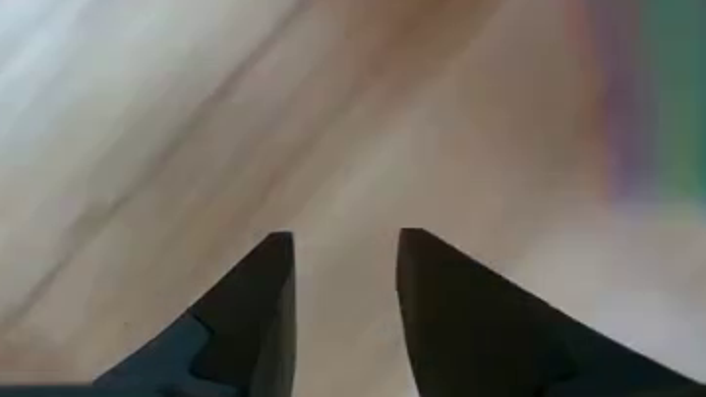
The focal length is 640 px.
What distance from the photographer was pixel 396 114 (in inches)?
5.32

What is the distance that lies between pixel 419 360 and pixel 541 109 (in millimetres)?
73

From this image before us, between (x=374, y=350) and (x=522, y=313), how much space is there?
0.228ft

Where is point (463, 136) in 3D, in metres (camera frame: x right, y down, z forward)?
(0.023, -0.014, 0.141)

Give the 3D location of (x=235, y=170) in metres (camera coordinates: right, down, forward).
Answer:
(-0.024, -0.006, 0.125)

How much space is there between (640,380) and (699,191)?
4.67 inches

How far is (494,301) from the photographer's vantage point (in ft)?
0.261

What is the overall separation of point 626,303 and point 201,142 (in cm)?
10.9

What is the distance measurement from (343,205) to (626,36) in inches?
3.06

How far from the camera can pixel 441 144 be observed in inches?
5.50

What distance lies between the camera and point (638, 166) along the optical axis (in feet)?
0.517

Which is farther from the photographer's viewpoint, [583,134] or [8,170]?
[583,134]

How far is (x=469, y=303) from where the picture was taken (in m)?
0.079

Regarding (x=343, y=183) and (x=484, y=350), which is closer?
(x=484, y=350)

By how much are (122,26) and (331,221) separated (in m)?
0.057

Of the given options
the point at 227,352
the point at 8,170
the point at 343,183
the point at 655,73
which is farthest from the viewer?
the point at 655,73

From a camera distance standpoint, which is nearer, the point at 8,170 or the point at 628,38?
the point at 8,170

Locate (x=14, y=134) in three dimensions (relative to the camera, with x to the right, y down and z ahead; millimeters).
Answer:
(-62, -12, 111)

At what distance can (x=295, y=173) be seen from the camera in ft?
0.426

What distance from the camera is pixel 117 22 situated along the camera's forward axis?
11.4cm

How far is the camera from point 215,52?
12.1 cm

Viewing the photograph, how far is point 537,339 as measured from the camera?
0.070m

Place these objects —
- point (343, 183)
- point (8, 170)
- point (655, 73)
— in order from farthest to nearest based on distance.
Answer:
1. point (655, 73)
2. point (343, 183)
3. point (8, 170)
